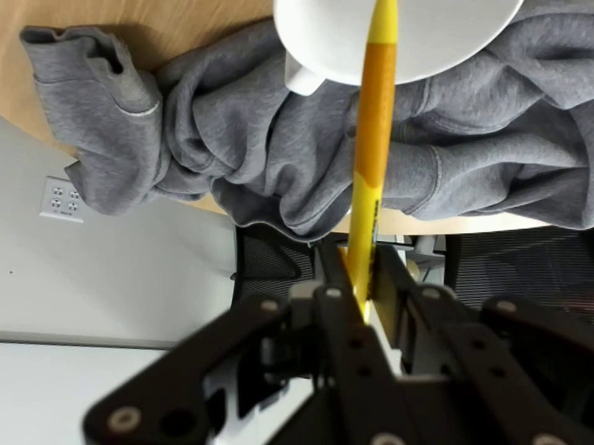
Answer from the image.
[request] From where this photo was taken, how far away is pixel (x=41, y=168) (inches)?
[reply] 53.0 inches
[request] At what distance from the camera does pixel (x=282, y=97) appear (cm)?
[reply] 29.2 centimeters
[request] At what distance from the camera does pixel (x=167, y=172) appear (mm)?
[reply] 428 millimeters
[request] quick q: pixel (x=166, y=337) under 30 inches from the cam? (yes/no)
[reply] No
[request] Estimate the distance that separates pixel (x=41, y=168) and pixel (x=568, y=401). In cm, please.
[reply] 151.0 centimeters
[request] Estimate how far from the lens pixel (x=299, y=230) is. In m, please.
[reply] 0.391 meters
